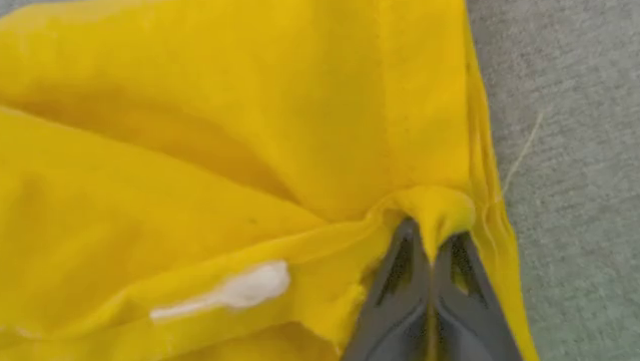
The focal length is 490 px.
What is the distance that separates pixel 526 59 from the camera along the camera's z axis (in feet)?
0.32

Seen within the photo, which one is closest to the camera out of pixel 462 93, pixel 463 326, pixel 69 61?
pixel 463 326

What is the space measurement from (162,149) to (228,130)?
17mm

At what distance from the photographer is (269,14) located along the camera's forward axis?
96 millimetres

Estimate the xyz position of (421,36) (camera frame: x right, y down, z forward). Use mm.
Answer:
(19, -27, 91)

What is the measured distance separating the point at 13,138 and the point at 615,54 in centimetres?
12.2

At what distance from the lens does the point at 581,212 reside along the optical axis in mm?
90

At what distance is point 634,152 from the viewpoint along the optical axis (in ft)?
0.29

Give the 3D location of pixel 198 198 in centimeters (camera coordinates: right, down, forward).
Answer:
(-2.3, 0.3, 10.4)

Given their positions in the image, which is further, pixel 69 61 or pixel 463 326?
pixel 69 61

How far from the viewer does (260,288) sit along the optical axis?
9.3 centimetres

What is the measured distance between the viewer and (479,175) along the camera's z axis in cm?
9.0

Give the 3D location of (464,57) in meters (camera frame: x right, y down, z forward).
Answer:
(0.026, -0.023, 0.088)

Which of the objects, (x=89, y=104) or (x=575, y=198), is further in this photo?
(x=89, y=104)

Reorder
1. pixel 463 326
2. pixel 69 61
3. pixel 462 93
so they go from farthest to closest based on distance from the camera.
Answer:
1. pixel 69 61
2. pixel 462 93
3. pixel 463 326

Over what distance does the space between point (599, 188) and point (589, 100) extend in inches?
0.72

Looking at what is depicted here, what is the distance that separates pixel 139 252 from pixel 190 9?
4.8cm

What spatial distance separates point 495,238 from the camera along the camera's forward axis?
0.09 m

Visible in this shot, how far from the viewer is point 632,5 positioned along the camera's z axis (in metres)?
0.09

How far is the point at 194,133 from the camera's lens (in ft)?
0.35

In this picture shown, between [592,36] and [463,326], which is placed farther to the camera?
[592,36]

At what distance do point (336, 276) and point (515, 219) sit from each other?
37mm

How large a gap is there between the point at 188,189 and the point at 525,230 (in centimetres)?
6.7
